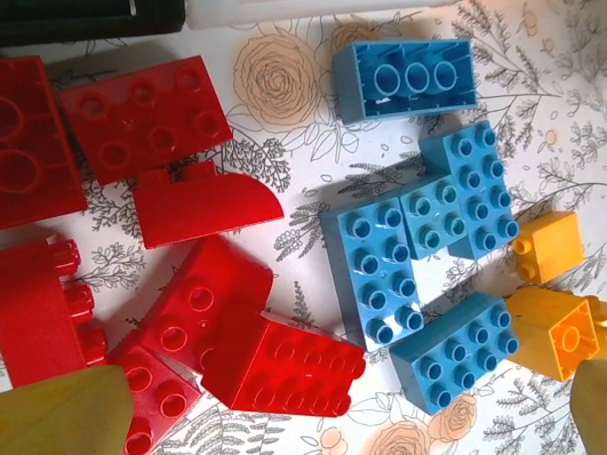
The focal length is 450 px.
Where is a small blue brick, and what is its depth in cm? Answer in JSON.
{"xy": [441, 361], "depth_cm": 21.3}
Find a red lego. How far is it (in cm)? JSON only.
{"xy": [24, 170], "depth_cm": 13.4}
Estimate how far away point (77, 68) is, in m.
0.156
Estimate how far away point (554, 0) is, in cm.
26.6
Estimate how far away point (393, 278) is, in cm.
20.0
